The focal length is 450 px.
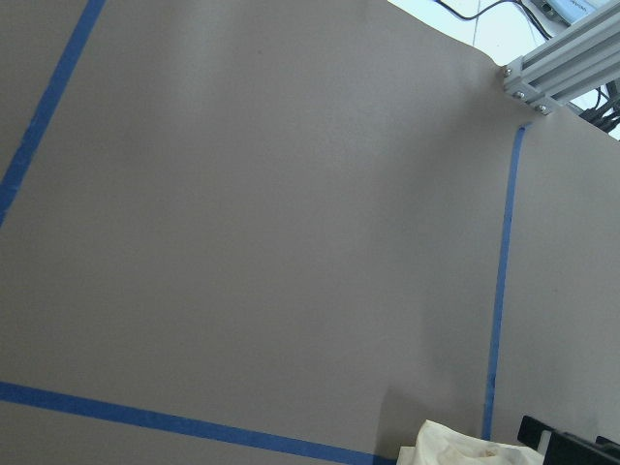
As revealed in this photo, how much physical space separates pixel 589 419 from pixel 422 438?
19.9 cm

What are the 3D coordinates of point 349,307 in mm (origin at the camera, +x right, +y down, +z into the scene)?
(32, 59, 366)

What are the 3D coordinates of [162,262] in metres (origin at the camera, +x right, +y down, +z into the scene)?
(-0.105, 0.019, 0.319)

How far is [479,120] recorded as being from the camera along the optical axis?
1.538ft

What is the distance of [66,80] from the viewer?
32.0 cm

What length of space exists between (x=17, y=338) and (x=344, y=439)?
9.22 inches

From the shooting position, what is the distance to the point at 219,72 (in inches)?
14.47

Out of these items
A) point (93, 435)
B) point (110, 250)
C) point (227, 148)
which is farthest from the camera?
point (227, 148)

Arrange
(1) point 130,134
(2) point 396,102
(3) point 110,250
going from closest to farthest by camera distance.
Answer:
(3) point 110,250 → (1) point 130,134 → (2) point 396,102

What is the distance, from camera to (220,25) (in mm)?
377

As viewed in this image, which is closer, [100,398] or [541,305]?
[100,398]

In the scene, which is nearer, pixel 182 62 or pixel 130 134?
pixel 130 134

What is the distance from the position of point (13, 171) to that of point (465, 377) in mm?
384

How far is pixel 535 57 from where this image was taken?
479mm

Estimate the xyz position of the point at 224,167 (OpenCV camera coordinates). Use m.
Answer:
(-0.067, -0.053, 0.352)

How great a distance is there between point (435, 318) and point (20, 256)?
320 millimetres

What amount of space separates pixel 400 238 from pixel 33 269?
0.924 ft

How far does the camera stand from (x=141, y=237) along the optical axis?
0.317 m

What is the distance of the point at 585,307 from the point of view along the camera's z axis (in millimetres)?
470

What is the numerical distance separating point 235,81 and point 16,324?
0.237m

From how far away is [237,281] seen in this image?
0.336 m

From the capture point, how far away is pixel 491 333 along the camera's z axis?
16.38 inches

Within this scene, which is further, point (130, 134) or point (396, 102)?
point (396, 102)
